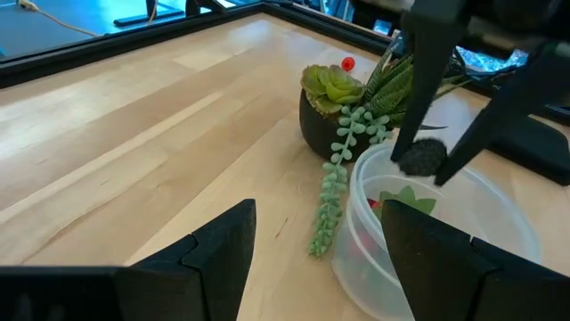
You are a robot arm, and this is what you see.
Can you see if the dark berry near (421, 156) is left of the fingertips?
No
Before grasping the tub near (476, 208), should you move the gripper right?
Yes
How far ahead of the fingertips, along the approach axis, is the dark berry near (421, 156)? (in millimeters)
In the pointing direction, the distance still to close between the jaws and the dark berry near (421, 156) is 59 mm.
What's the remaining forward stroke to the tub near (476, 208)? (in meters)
The approach-axis offset between the TCP and the tub near (476, 208) is 0.077 m.
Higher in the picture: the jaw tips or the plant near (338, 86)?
In the picture, the plant near (338, 86) appears higher than the jaw tips.
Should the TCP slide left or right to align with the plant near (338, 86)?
With respect to the fingers, the plant near (338, 86) is located on the right.
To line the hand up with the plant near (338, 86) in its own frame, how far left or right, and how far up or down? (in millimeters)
Aligning the claw with the plant near (338, 86) in the gripper's frame takes 37 mm to the right and 31 mm up.
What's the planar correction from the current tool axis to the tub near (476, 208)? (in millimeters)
The in-plane displacement from the gripper axis to the tub near (476, 208) amounts to 119 mm to the right and 39 mm down.
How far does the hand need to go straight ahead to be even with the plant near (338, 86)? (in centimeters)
Along the gripper's pointing direction, the plant near (338, 86) lies ahead of the fingertips by 18.5 cm.
